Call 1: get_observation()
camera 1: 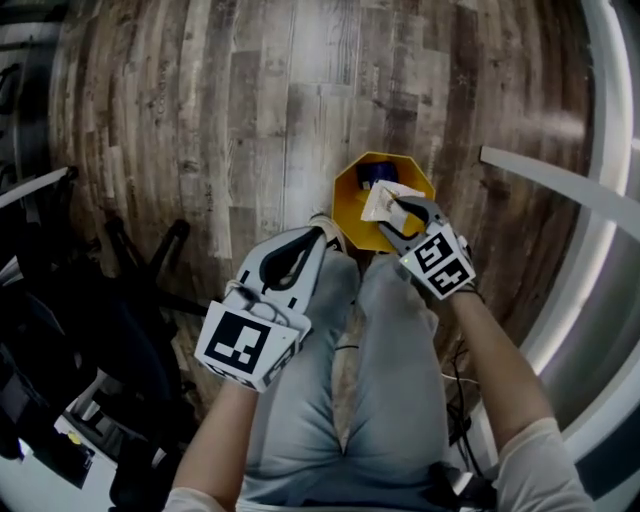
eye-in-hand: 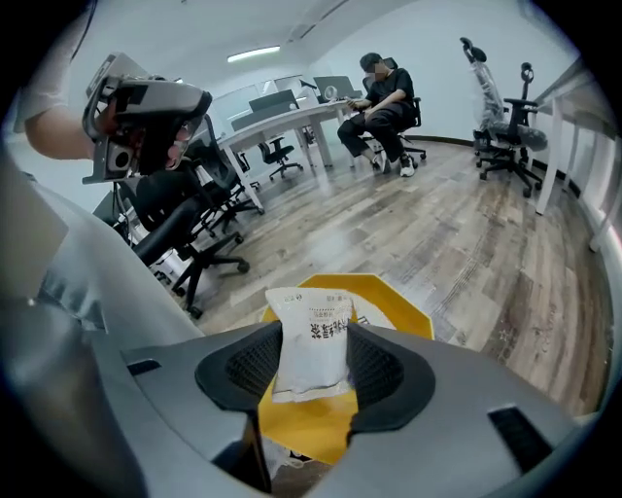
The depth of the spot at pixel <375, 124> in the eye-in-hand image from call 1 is 76.7 cm.
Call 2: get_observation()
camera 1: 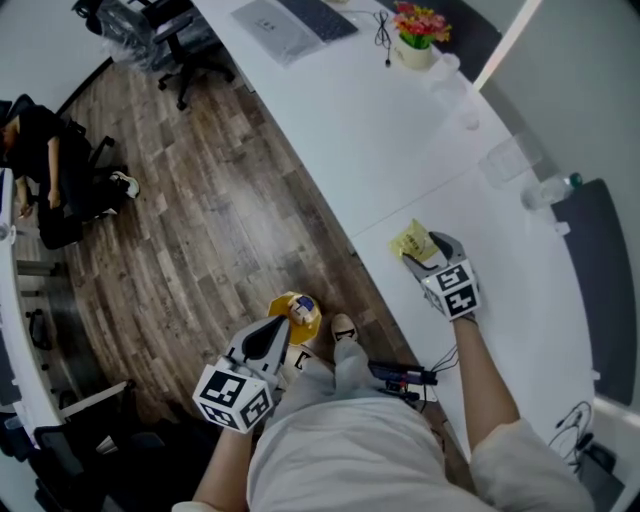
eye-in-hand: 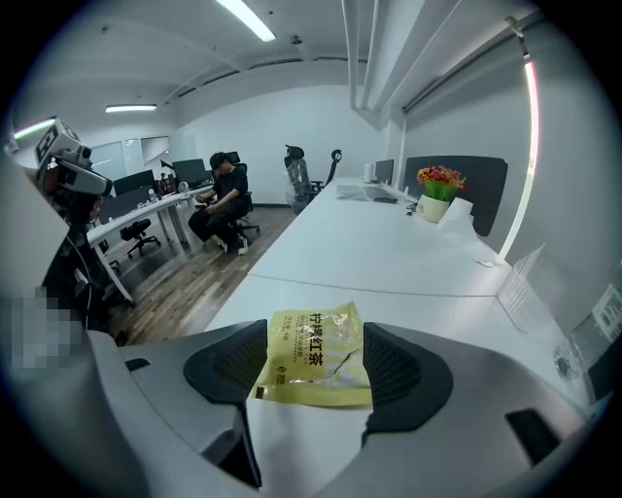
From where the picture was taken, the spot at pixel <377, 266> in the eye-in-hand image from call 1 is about 53.0 cm away.
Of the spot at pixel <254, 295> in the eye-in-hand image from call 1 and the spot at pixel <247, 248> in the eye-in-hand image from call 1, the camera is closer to the spot at pixel <254, 295> in the eye-in-hand image from call 1.
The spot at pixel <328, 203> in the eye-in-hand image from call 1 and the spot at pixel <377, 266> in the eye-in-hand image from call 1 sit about 67.3 cm from each other.
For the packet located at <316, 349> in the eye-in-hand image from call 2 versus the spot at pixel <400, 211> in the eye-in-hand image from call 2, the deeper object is the spot at pixel <400, 211> in the eye-in-hand image from call 2.
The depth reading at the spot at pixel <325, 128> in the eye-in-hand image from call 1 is 338.7 cm.
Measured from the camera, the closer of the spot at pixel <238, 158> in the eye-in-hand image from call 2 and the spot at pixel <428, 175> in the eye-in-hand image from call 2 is the spot at pixel <428, 175> in the eye-in-hand image from call 2.
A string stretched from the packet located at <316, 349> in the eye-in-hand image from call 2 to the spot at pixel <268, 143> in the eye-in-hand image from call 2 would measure 346.2 cm.
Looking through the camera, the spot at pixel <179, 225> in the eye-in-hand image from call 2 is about 185.8 cm away.
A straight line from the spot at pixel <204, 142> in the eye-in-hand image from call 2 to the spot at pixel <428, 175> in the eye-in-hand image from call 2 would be 456.2 cm long.
